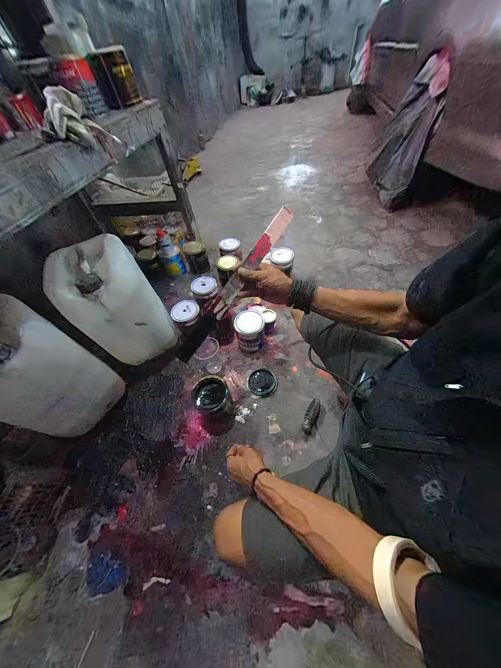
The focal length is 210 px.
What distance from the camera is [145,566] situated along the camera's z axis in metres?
0.515

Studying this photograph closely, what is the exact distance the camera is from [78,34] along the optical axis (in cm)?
65.6

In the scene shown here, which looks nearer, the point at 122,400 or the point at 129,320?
the point at 129,320

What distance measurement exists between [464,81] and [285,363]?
1.368 meters

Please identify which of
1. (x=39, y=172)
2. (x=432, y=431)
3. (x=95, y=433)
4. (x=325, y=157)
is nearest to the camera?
(x=432, y=431)

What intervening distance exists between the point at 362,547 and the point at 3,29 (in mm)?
1621

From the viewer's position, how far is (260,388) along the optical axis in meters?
0.744

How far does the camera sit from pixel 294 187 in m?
1.686

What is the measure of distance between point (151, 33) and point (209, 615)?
3.161 meters

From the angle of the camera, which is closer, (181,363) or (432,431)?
(432,431)

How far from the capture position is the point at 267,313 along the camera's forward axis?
854 millimetres

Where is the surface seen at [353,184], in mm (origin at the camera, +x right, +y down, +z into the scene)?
(805, -1167, 1669)

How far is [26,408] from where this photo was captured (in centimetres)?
51.6

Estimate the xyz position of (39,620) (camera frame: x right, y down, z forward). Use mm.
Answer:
(-476, 645, 480)

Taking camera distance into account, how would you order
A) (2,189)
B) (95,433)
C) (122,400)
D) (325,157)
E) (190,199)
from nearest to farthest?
(2,189) < (95,433) < (122,400) < (190,199) < (325,157)

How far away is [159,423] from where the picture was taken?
70.8 centimetres

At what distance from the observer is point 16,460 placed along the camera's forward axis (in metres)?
0.563

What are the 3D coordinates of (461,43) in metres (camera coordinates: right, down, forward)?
(0.917, -1.265, 0.929)

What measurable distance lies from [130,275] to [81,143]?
1.097 ft

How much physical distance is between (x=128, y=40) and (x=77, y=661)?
3.143 metres

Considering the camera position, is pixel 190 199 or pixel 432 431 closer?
pixel 432 431

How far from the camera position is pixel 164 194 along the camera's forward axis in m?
1.251

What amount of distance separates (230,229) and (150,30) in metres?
1.693
